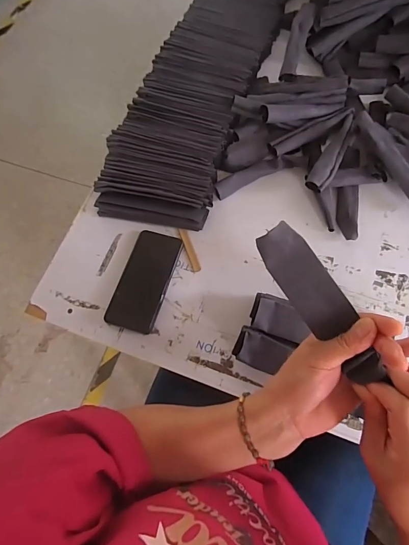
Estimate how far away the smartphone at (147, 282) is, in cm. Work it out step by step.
Edges: (160, 233), (125, 329)
Real span across the line of sight ≈ 16.7 cm
Span in the image = √((160 − 125)² + (329 − 233)²) = 102 px
Focal length ≈ 350 px
Depth = focal length × real span / span in the image = 350 × 16.7 / 102 = 57.3 cm
